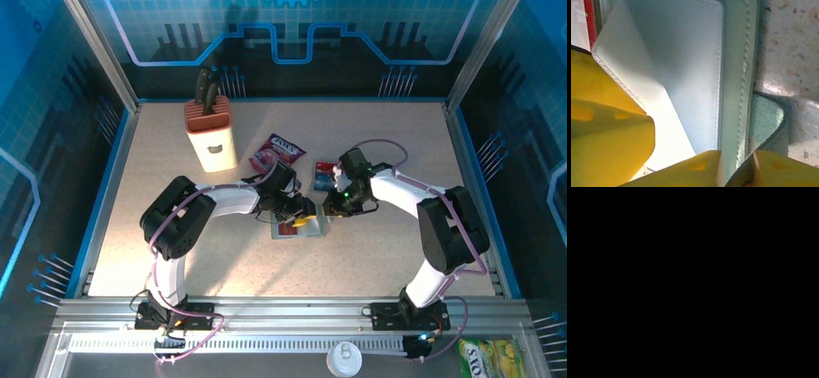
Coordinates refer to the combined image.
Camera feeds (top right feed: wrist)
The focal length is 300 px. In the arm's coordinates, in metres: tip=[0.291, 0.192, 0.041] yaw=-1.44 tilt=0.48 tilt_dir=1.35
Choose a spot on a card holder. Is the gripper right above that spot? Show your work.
Card holder: pixel (691, 53)
Spot straight below the gripper: (737, 165)
Error right in the image ≈ -0.032 m
Error up in the image ≈ 0.026 m
Image right, in the arm's axes = (cos(yaw), sin(yaw)) = (cos(-1.44), sin(-1.44)) = (0.130, -0.991)
Image up, in the arm's axes = (-sin(yaw), cos(yaw)) = (0.991, 0.130)
Move = error right · image right + error up · image up = -0.032 · (0.130, -0.991) + 0.026 · (0.991, 0.130) = (0.022, 0.035) m
Target = tip + move = (0.291, 0.192) + (0.022, 0.035) = (0.313, 0.227) m
Length of the move = √(0.022² + 0.035²) = 0.041 m
Lined up (within 0.02 m)? 0.041 ≥ 0.02, so no
